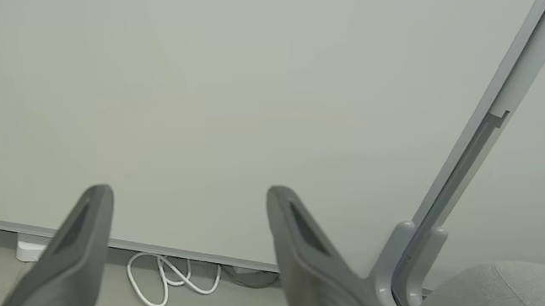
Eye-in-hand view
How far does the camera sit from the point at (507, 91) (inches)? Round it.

Around 32 in

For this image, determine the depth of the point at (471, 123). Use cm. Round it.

Around 82 cm

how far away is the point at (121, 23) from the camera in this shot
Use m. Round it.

Around 0.61 m

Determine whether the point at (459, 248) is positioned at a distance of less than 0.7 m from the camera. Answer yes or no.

No

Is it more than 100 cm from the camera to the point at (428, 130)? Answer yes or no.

No

